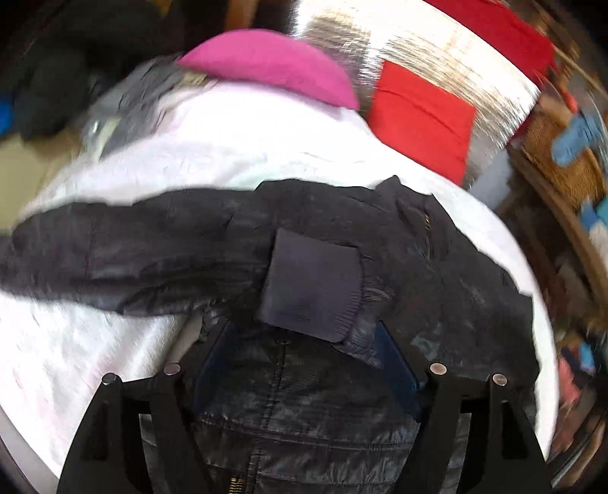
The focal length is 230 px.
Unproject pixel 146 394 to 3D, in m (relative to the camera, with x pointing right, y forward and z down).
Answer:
(-0.052, 0.054, 0.044)

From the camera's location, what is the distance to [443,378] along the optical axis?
0.064m

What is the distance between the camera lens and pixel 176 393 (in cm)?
5.7

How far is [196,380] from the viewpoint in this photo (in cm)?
6.3

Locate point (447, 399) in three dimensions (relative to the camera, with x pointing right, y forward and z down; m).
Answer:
(0.046, 0.054, 0.044)

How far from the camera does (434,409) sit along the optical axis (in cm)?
5.1

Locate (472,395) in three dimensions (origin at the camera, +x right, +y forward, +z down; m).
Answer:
(0.058, 0.054, 0.047)

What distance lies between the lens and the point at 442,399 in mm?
54

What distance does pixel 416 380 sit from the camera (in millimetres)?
66

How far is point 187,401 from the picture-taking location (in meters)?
0.056

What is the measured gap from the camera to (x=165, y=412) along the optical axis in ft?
0.158

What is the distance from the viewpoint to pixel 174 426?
0.044 m
